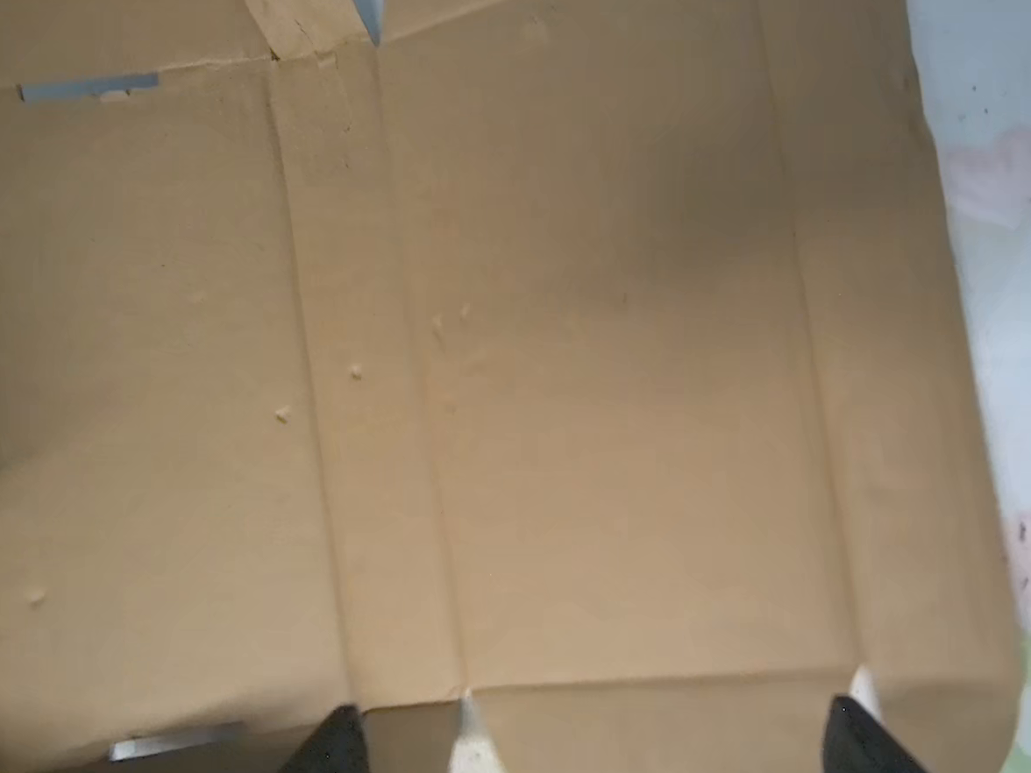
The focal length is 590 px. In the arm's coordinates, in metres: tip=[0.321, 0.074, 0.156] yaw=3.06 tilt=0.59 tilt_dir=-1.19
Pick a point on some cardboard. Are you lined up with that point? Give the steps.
Cardboard: pixel (399, 375)
Where the gripper would land: (686, 554)
Offset right in the picture ~ -0.121 m
Offset up in the picture ~ 0.067 m
Picture right, in the arm's axes = (cos(yaw), sin(yaw)) = (cos(3.06), sin(3.06)) = (-0.997, 0.082)
Picture up, in the arm's axes = (-sin(yaw), cos(yaw)) = (-0.082, -0.997)
Move = offset right * picture right + offset up * picture up = -0.121 * (-0.997, 0.082) + 0.067 * (-0.082, -0.997) = (0.115, -0.077) m
Target = tip + move = (0.321, 0.074) + (0.115, -0.077) = (0.436, -0.003) m
Distance to move = sqrt(0.115**2 + (-0.077)**2) = 0.138 m
Lined up (within 0.02 m)? 0.138 >= 0.02, so no
